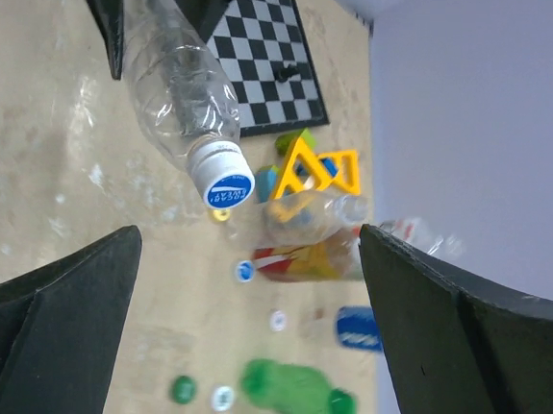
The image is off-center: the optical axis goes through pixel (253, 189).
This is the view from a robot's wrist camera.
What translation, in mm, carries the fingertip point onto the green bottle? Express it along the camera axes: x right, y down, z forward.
(41, 217, 290)
